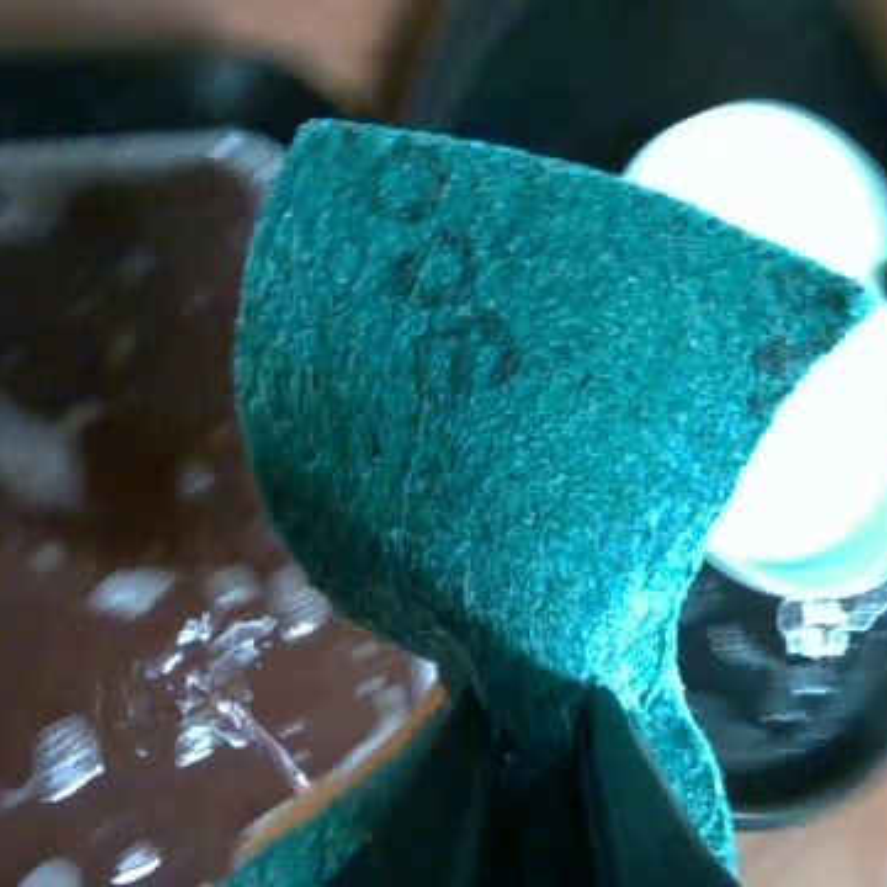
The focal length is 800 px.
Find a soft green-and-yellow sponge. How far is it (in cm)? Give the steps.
Pixel: (479, 422)
Endpoints: (459, 687), (591, 172)
Size in the image = sqrt((591 - 459)^2 + (687 - 172)^2) = 532 px
Actual size: about 5.8 cm
Distance from the camera = focal length * actual size / size in the image = 800 * 5.8 / 532 = 8.7 cm
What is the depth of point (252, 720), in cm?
19.0
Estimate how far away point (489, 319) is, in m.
0.084
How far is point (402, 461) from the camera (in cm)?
8.5
